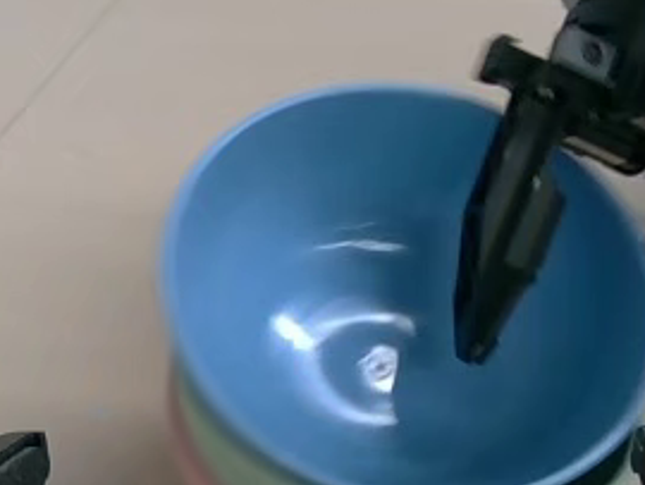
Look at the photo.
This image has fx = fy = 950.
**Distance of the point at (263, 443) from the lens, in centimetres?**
21.0

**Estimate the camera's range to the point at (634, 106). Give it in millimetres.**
253

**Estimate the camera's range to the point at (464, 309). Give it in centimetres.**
26.2

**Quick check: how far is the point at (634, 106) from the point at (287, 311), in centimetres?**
11.3

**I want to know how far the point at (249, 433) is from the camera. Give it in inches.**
8.4

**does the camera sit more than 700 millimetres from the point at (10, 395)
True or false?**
False

